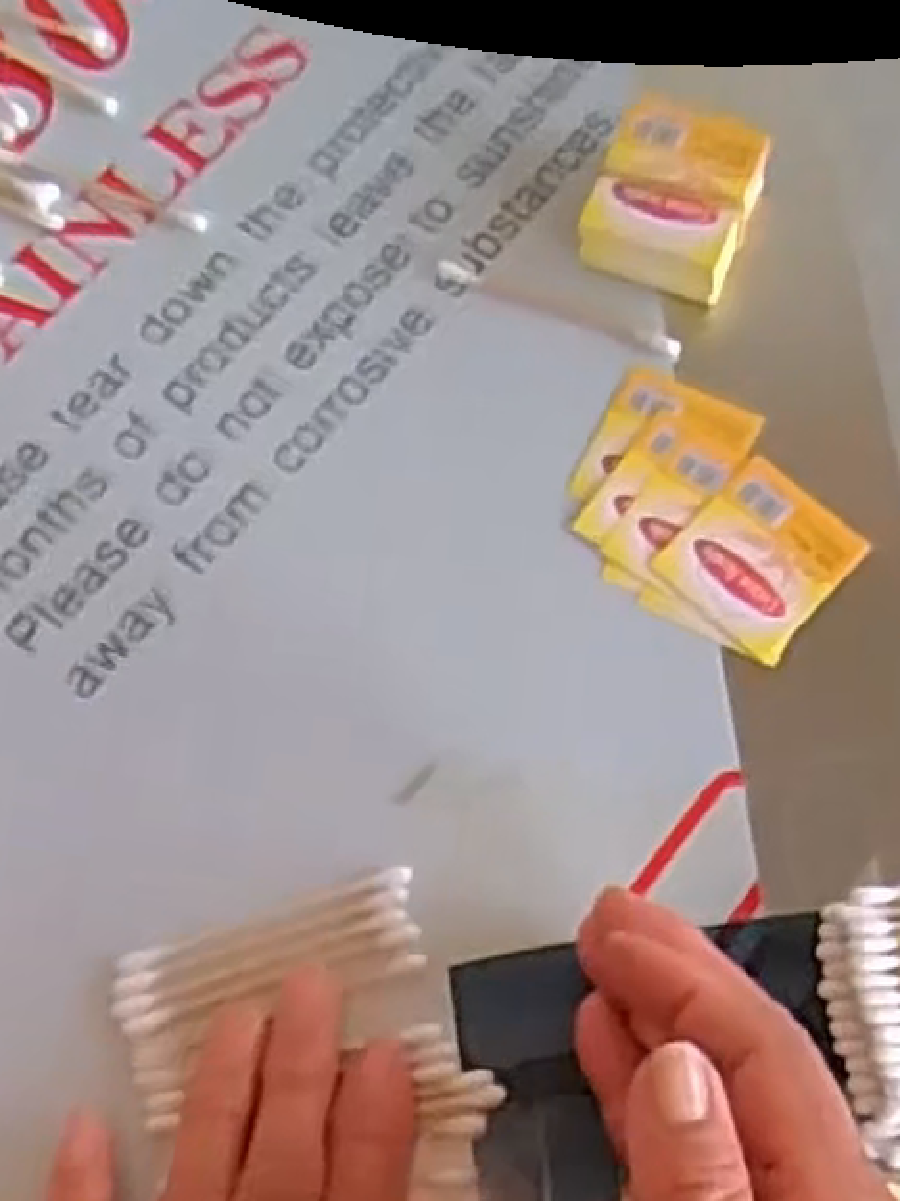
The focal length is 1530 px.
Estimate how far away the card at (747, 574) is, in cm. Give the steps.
Edge pixels: (812, 496), (702, 627)
Actual span ≈ 4.5 cm
Apparent span = √((812 - 702)² + (627 - 496)²) = 171 px
Distance = focal length · actual span / apparent span = 1530 · 4.5 / 171 = 40.3 cm
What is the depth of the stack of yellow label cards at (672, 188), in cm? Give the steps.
Edge pixels: (710, 110), (642, 286)
Actual span ≈ 5.3 cm
Apparent span = √((710 - 642)² + (286 - 110)²) = 189 px
Distance = focal length · actual span / apparent span = 1530 · 5.3 / 189 = 42.9 cm
